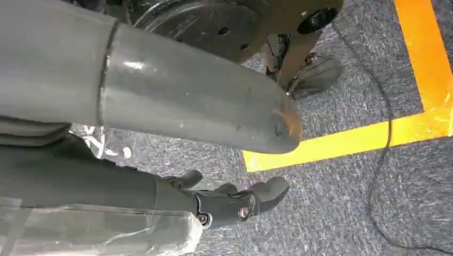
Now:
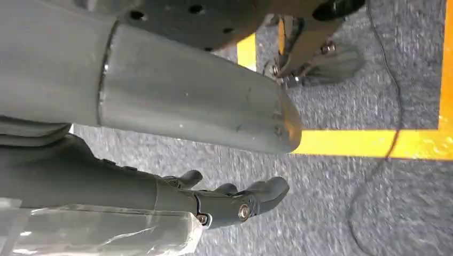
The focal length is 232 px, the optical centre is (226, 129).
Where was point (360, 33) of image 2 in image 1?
[332, 45]
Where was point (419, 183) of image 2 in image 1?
[425, 164]
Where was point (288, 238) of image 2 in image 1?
[316, 250]
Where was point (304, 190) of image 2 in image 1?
[319, 197]
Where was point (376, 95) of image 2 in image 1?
[361, 93]
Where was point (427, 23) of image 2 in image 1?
[385, 25]
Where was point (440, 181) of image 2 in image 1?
[443, 157]
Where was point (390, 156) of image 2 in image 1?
[390, 145]
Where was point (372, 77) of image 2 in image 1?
[353, 79]
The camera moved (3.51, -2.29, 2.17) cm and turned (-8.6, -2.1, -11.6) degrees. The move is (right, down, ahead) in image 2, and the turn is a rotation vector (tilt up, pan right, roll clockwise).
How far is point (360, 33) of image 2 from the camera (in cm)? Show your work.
In image 1: (332, 45)
Lens distortion: small
Without the rotation = (332, 45) rotated by (8.6, 2.1, 11.6) degrees = (369, 28)
Disparity in x = 369 - 360 = 9 px, too small to triangulate
Depth by eye ≈ 53.2 cm
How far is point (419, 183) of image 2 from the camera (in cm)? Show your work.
In image 1: (425, 164)
Lens distortion: small
Without the rotation = (425, 164) rotated by (8.6, 2.1, 11.6) degrees = (427, 170)
Disparity in y = 170 - 183 = -13 px
Pixels from centre = 170 - 129 = 41 px
Depth = (focal length × move down - pixels from centre × move ahead) / disparity = (232 × (-2.29) - 41 × 2.17) / (-13) = (-531.28 - 88.97) / (-13) = -620.25 / (-13) = 47.7 cm
